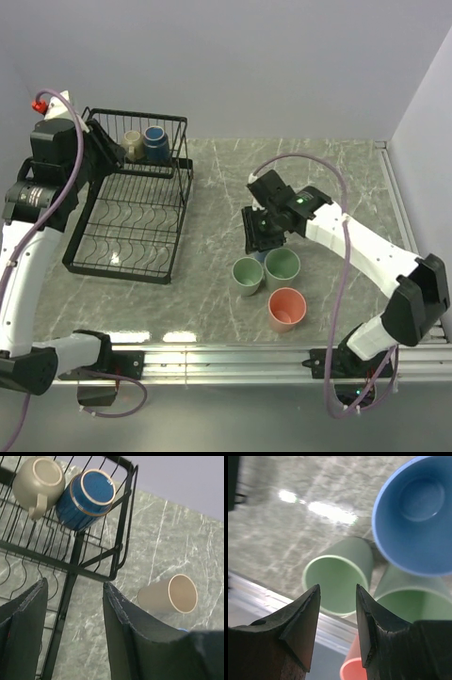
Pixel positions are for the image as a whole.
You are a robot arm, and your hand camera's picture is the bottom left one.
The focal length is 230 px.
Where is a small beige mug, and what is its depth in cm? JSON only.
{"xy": [38, 480], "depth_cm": 28.2}
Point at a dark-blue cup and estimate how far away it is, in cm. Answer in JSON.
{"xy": [88, 495], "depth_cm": 28.0}
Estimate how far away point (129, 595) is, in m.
0.599
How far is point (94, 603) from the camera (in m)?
0.552
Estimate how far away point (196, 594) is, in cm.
52.4
